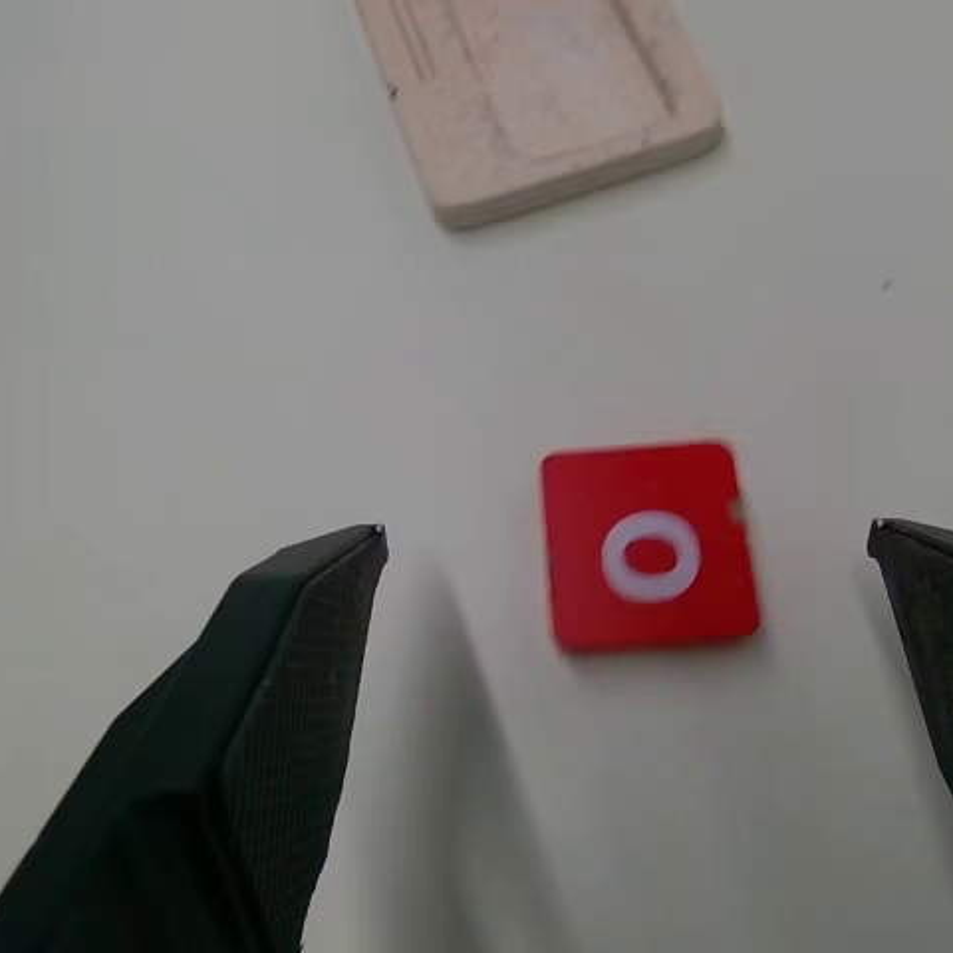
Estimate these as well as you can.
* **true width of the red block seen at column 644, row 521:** 0.030 m
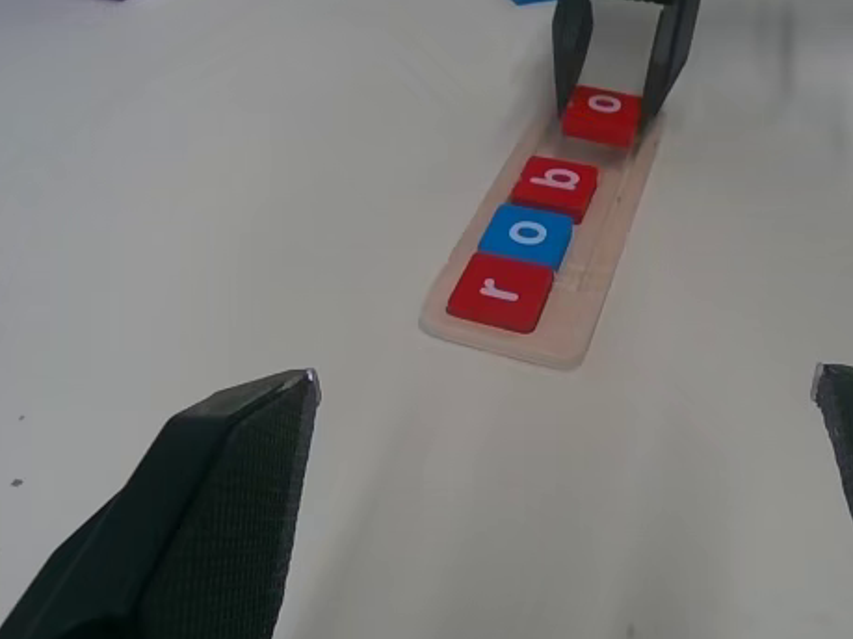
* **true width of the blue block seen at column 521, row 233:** 0.028 m
